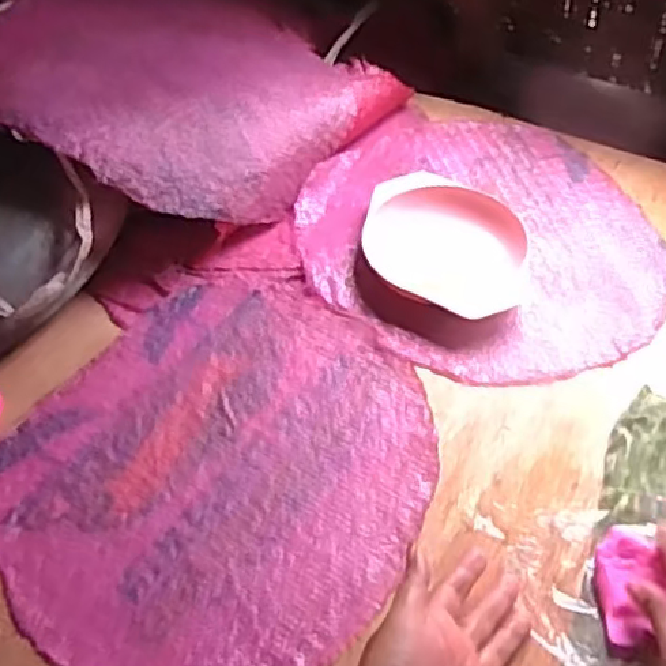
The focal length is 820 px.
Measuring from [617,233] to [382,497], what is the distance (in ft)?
1.170

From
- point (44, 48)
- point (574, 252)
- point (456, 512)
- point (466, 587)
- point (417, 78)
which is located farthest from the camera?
point (417, 78)

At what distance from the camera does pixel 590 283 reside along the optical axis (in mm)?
735

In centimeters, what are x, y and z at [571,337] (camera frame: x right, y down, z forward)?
(20.1, 0.2, 69.9)

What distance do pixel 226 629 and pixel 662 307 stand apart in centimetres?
44.5

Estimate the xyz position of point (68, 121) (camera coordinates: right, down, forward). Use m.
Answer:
(-0.238, -0.190, 0.722)

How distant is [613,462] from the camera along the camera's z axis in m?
0.621

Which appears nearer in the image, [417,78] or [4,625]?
[4,625]

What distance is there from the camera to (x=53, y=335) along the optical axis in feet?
2.379

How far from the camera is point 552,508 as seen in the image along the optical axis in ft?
1.961

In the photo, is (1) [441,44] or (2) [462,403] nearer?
(2) [462,403]

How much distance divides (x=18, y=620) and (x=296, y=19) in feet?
2.432

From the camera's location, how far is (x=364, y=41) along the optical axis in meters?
0.986

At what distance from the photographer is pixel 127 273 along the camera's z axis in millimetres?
763

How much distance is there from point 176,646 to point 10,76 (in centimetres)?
57.0

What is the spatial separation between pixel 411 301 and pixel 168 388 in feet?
0.716

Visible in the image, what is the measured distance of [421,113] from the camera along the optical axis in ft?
2.983

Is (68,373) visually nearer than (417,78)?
Yes

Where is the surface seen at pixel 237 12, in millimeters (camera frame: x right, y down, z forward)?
(-120, -401, 998)

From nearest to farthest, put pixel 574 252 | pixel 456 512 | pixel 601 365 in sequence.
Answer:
pixel 456 512, pixel 601 365, pixel 574 252

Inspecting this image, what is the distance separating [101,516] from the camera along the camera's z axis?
61.1 cm

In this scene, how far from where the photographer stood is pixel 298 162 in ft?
2.631

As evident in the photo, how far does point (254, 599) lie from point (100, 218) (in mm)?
371
